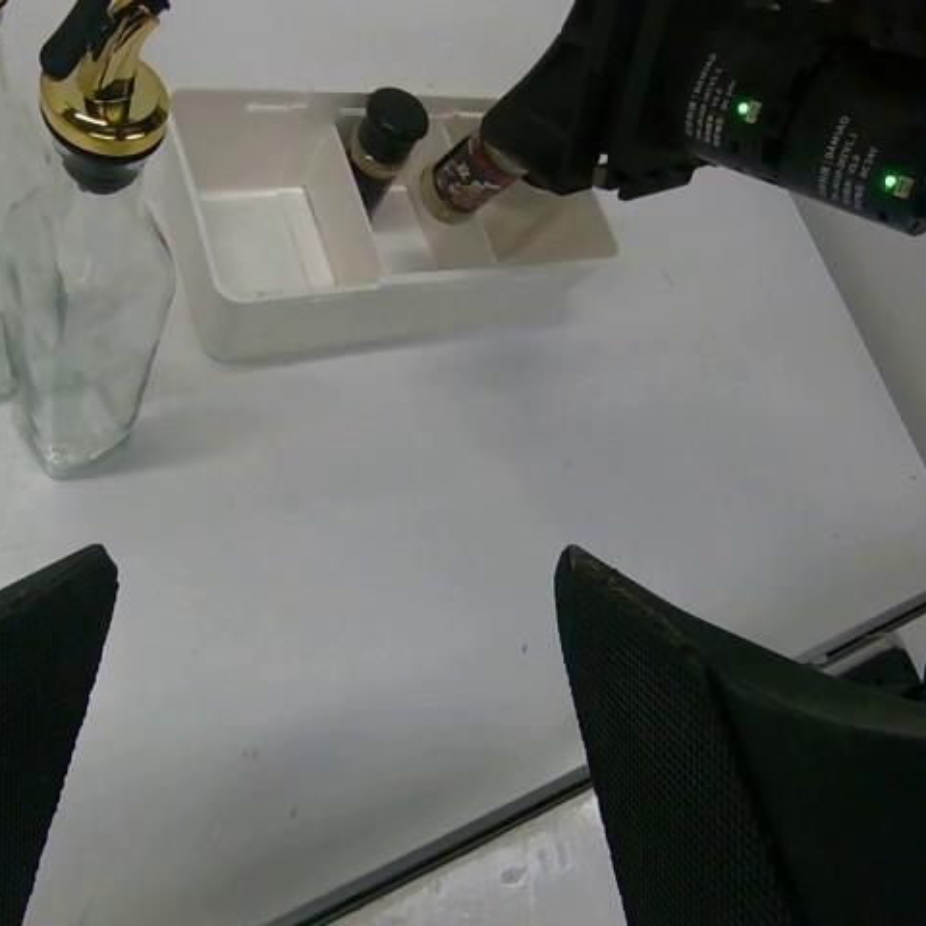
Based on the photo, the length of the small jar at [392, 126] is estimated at 6.0cm.
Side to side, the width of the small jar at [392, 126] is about 3.5cm.
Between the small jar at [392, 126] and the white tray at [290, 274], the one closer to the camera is the small jar.
